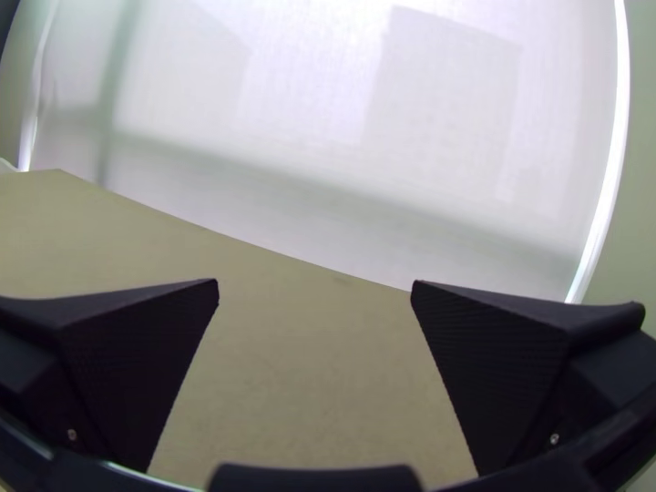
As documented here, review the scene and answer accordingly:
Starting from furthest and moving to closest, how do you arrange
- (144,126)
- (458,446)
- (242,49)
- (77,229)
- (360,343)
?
(144,126)
(242,49)
(77,229)
(360,343)
(458,446)

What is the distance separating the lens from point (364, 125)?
59.1cm

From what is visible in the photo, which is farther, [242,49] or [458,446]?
[242,49]

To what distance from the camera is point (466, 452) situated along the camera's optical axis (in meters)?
0.217

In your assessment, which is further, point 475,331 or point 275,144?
point 275,144

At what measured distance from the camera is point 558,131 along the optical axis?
0.518 metres

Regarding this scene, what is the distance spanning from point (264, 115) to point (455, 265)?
0.522 m

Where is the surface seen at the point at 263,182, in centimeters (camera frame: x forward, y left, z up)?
(65.7, 13.9, 13.5)

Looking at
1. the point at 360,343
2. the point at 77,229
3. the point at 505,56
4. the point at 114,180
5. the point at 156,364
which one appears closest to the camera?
the point at 156,364

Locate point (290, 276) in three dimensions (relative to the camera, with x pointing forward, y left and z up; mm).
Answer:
(504, 61, -50)

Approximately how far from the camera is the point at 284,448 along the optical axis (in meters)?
0.199

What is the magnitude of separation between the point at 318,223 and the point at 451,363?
23.09 inches

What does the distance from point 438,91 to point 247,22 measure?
0.455 metres

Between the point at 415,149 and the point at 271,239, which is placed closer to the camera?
the point at 415,149

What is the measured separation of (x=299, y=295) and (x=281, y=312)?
0.210 ft

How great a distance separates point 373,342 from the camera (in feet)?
1.239

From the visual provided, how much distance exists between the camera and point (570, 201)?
1.819ft

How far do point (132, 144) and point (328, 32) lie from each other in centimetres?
57.9

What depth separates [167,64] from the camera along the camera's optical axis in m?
0.614

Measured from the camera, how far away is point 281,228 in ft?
2.218

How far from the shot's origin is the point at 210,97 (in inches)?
24.55

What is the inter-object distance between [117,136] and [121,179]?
0.124 meters

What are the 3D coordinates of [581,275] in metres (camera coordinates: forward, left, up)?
(0.580, -0.622, -0.095)
